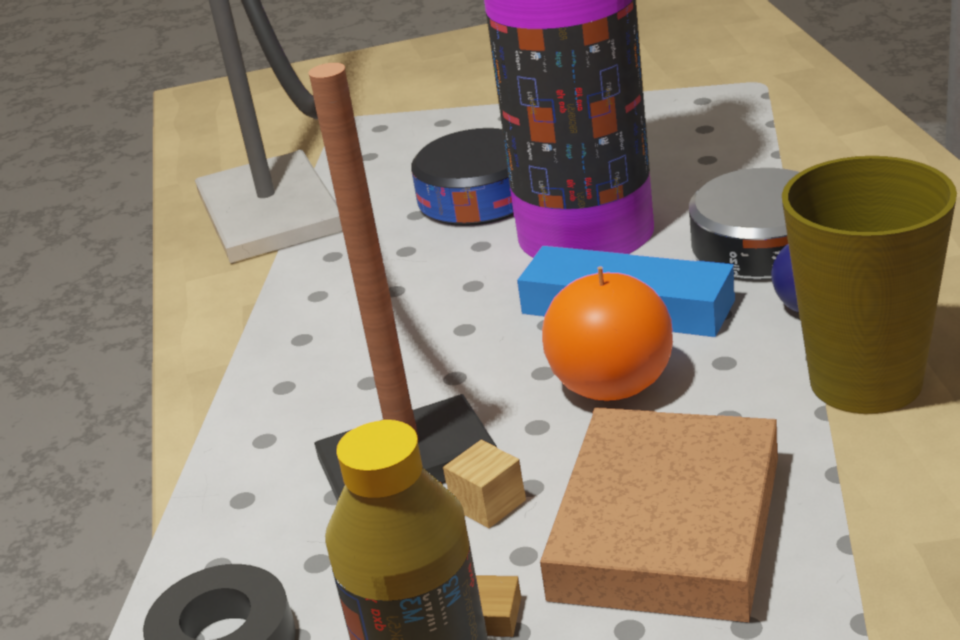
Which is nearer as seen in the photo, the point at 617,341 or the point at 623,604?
the point at 623,604

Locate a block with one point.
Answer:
[675,281]

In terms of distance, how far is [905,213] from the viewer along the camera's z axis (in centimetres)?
70.2

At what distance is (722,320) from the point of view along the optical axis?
79.0 centimetres

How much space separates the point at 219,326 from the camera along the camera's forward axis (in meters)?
0.865

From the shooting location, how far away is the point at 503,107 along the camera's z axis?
0.839 metres

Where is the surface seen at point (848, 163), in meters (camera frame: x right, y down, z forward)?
(0.184, -0.078, 0.702)

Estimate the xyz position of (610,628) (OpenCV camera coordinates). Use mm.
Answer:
(56, 133, 604)

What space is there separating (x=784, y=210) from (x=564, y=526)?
186 millimetres

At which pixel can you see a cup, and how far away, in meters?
[868, 275], 0.651 meters

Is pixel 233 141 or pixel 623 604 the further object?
pixel 233 141

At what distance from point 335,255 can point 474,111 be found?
0.224 m

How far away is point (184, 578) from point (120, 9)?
299.1 centimetres

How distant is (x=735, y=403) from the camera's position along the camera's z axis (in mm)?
727

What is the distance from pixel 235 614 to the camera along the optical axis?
63.9cm

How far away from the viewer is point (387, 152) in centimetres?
104.6

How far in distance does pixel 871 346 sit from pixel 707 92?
0.425 metres

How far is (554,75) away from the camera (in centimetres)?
80.0

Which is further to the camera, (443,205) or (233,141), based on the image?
(233,141)
